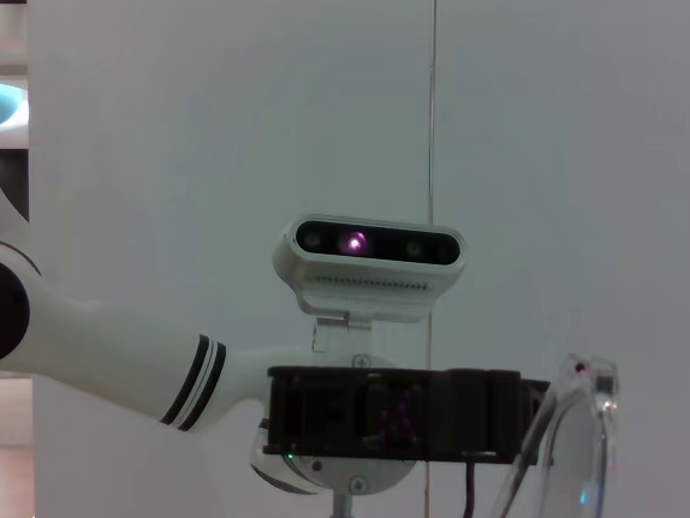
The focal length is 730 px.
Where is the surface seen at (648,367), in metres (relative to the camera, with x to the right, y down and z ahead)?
(0.298, 0.106, 0.719)

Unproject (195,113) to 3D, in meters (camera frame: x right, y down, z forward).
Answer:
(-0.146, -0.142, 0.715)

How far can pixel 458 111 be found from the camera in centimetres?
70.4

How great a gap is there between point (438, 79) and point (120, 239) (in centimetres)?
35.1

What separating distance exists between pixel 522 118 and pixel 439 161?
0.290ft

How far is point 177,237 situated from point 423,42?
1.007 feet

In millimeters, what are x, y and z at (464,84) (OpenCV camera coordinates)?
(115, -168, 701)

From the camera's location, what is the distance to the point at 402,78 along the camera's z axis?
0.702 meters

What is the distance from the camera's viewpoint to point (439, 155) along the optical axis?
0.711m

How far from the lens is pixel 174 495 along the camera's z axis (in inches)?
29.61

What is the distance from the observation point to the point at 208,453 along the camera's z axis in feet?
2.452

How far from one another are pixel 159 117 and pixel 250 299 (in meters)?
0.201

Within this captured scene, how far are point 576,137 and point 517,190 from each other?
0.242 ft

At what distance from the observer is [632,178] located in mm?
703

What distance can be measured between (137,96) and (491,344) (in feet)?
1.397

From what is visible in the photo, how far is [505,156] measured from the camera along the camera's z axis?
2.321 feet

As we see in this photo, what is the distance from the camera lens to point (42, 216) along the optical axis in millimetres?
732

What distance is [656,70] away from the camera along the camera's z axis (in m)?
0.691
